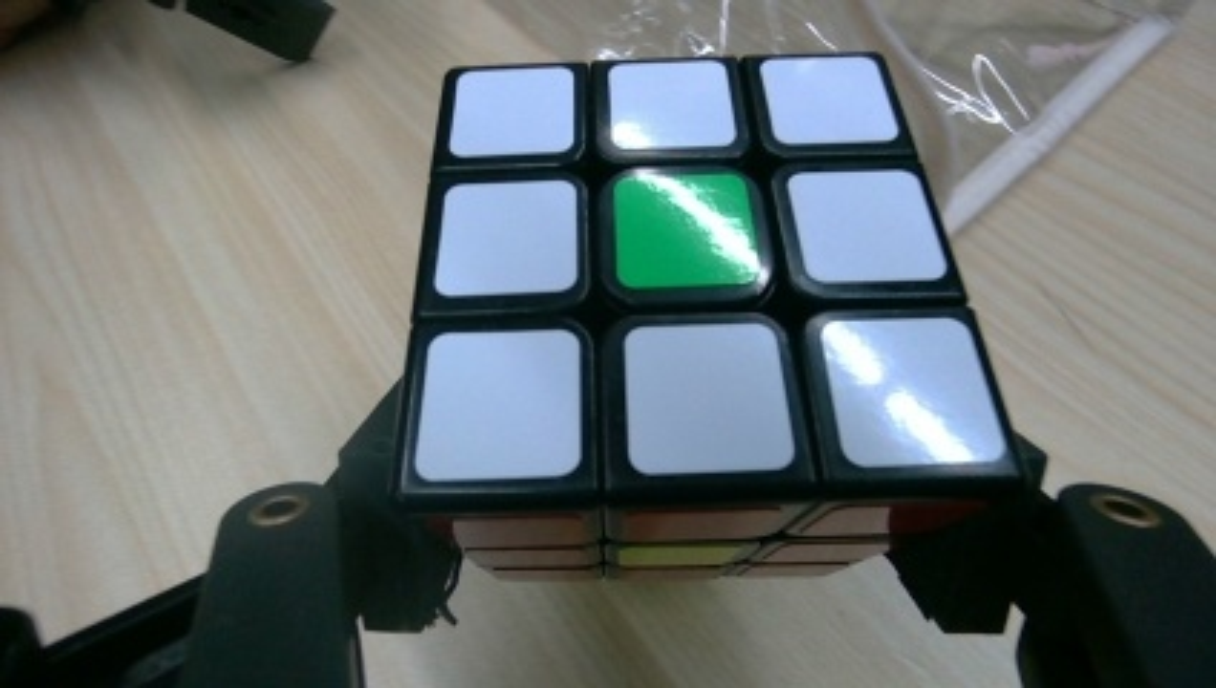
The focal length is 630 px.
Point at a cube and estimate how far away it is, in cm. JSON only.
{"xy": [669, 101], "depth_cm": 6.8}
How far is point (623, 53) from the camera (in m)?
0.231
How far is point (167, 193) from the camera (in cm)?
19.4
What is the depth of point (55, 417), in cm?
15.5
